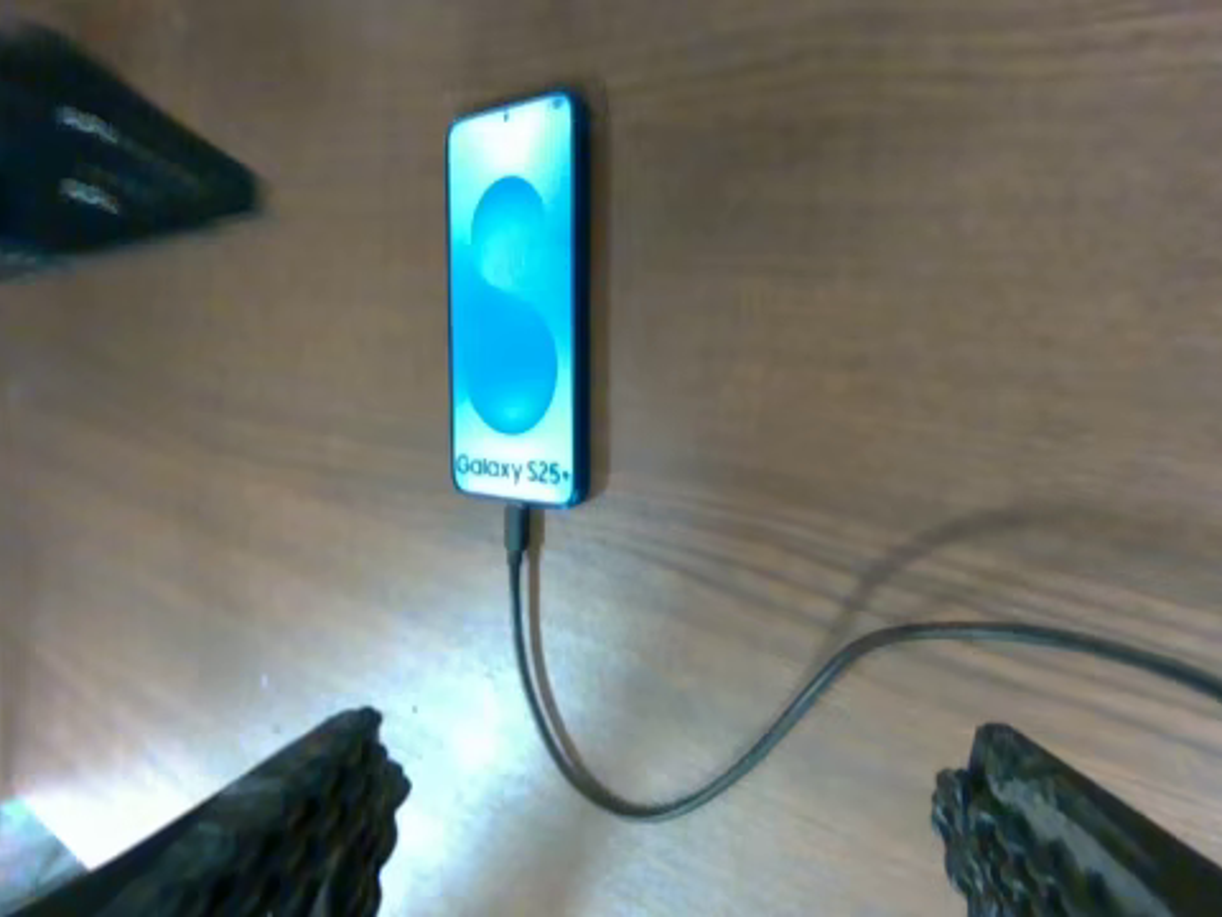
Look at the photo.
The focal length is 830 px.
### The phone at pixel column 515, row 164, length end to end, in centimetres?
15.9

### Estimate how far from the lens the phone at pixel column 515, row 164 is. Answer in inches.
13.0

